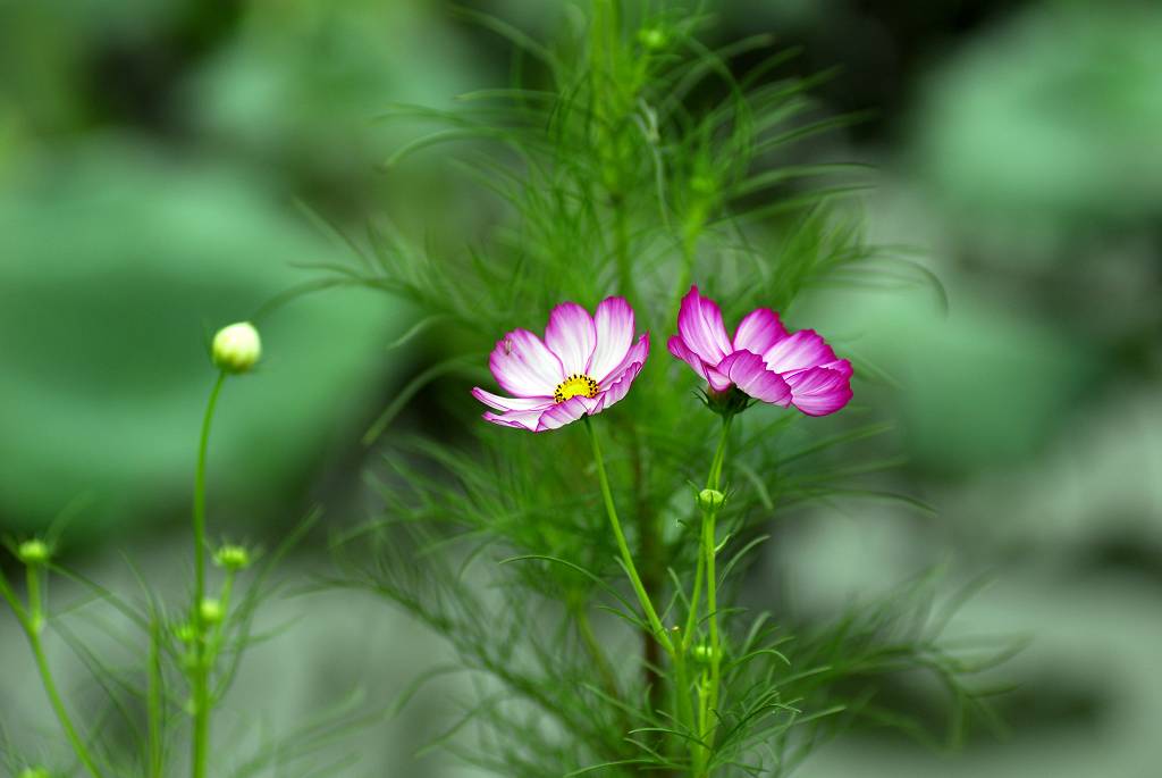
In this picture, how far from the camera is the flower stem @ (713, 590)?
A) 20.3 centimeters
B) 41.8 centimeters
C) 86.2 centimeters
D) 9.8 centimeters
C)
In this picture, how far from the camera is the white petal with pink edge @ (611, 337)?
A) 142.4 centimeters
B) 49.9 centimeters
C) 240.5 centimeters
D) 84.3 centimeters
D)
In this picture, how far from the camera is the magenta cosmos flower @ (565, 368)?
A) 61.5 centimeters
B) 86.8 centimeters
B)
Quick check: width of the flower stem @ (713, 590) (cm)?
0.3 centimeters
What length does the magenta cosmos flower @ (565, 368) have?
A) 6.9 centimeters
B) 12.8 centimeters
A)
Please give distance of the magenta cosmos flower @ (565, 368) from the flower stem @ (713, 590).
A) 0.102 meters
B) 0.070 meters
A)
